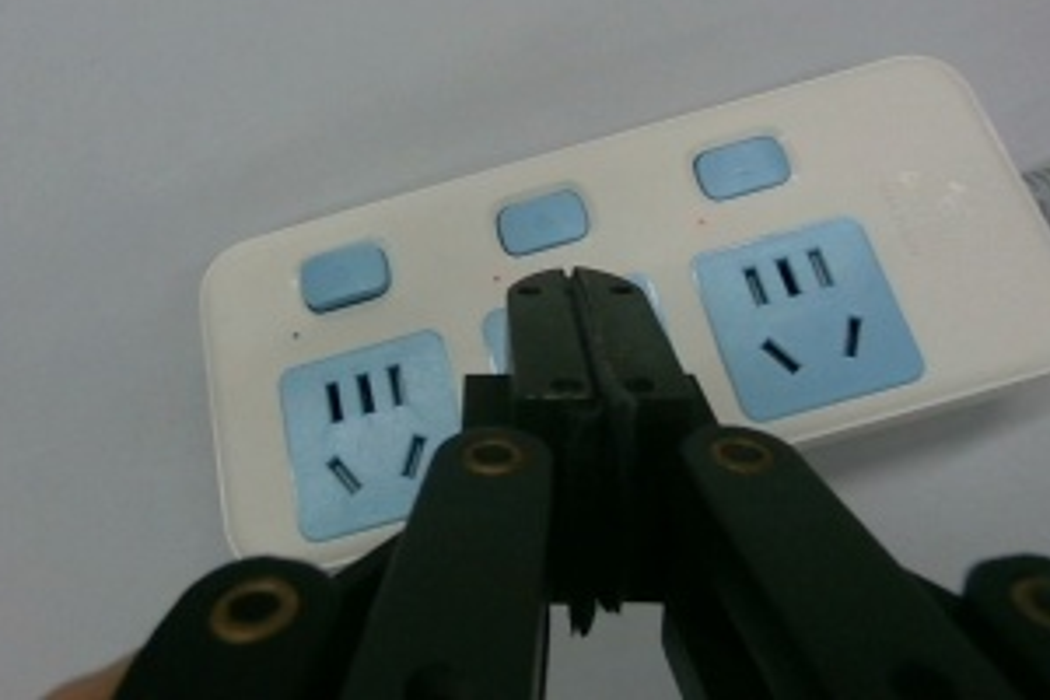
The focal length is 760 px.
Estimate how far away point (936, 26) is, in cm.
19.3
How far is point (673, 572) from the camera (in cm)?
7.6
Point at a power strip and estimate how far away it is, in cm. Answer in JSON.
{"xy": [813, 215], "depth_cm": 14.9}
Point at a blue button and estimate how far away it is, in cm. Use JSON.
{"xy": [740, 166], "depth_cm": 15.4}
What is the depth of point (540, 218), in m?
0.16
